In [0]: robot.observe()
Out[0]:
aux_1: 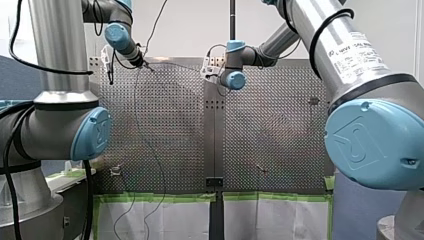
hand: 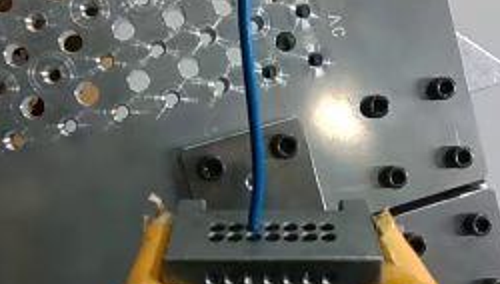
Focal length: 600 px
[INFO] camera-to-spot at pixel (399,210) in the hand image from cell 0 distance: 25.4 centimetres
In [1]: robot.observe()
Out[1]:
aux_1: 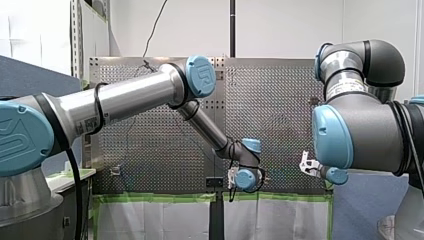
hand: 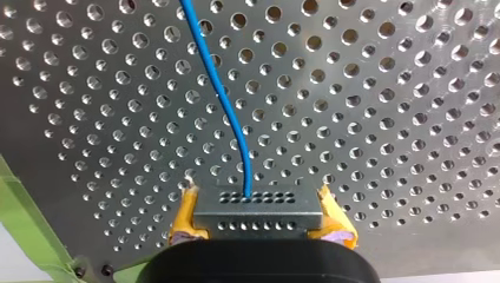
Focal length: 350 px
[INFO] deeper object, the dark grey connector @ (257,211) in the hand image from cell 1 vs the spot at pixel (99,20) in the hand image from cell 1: The spot at pixel (99,20) in the hand image from cell 1
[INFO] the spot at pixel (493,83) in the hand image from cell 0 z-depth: 27.3 centimetres
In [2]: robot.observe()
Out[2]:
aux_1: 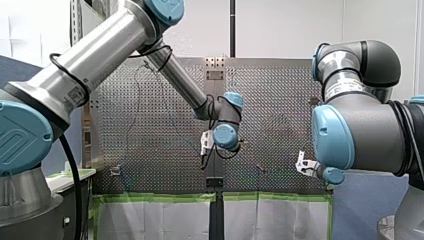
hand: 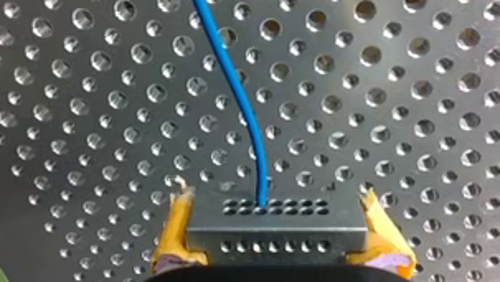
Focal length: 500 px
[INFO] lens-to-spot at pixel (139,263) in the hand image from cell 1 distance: 32.8 centimetres
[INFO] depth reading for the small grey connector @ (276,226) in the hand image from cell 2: 11.0 centimetres
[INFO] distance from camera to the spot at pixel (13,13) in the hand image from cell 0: 22.6 centimetres
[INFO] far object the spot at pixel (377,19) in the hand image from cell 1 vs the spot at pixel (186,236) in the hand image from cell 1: The spot at pixel (377,19) in the hand image from cell 1
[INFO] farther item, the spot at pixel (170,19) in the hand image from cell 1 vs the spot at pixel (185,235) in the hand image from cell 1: The spot at pixel (170,19) in the hand image from cell 1
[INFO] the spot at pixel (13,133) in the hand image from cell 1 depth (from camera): 25.6 centimetres
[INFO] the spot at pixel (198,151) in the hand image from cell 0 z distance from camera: 23.3 centimetres
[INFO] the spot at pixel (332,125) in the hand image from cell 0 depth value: 24.6 centimetres
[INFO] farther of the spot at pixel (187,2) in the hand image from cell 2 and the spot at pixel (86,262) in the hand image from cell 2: The spot at pixel (86,262) in the hand image from cell 2
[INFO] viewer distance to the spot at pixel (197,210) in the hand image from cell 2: 11.9 centimetres
